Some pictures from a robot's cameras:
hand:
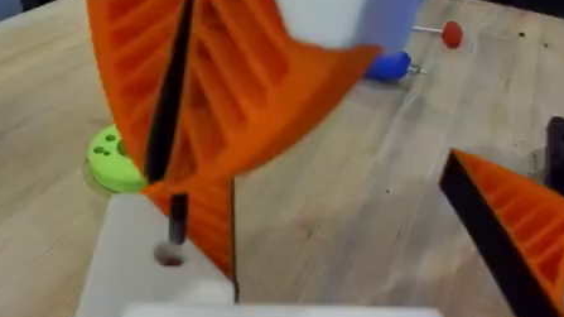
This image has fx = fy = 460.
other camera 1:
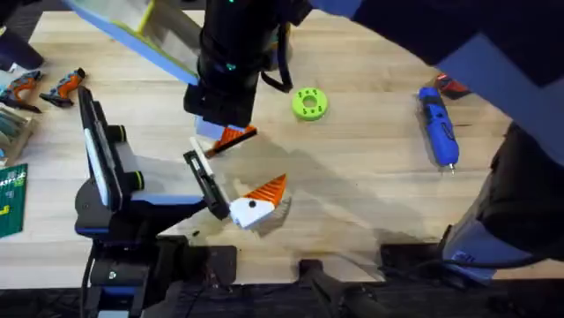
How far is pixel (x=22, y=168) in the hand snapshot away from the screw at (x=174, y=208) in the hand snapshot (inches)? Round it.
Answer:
12 inches
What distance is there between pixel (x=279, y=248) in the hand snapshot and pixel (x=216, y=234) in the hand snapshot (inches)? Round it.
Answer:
8 inches
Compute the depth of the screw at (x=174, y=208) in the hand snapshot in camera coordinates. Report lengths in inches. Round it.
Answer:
6 inches
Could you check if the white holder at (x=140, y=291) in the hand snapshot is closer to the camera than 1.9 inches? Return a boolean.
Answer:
false
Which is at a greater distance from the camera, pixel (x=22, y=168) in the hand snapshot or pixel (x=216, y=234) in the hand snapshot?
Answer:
pixel (x=22, y=168) in the hand snapshot
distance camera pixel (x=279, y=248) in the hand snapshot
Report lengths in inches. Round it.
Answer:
14 inches
